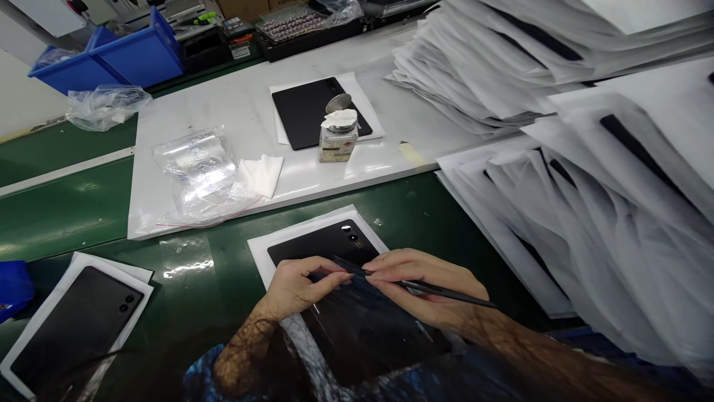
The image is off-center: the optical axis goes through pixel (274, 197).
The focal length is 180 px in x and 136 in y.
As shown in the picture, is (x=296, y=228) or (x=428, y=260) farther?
(x=296, y=228)

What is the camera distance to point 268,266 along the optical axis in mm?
290

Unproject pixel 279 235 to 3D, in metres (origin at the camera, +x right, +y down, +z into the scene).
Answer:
(0.009, 0.087, 0.304)

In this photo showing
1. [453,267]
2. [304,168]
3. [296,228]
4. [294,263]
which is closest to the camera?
[453,267]

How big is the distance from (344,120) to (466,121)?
0.862 feet

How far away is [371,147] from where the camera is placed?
329mm

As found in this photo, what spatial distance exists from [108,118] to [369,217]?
80.1 centimetres

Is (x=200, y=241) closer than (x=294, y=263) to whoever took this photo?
No

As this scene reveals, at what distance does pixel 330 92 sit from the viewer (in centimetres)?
39.1

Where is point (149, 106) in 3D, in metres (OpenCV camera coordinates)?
(-0.374, -0.359, 0.529)

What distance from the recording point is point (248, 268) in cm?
31.9

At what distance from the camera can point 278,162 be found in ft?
1.131

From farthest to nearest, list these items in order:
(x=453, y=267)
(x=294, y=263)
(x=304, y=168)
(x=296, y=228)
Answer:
(x=304, y=168), (x=296, y=228), (x=294, y=263), (x=453, y=267)

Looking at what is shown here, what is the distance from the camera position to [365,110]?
1.156 ft

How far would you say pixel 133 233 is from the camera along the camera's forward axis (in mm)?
344

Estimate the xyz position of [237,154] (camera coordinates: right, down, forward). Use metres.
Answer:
(-0.076, -0.119, 0.373)

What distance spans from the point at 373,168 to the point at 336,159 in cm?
6.5

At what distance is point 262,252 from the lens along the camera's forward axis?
29.6 centimetres

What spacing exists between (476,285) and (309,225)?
0.638ft

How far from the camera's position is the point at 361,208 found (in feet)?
1.053

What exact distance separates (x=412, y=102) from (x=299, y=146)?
261 millimetres

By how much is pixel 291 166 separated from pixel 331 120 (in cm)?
13.1

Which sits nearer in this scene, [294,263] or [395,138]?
[294,263]
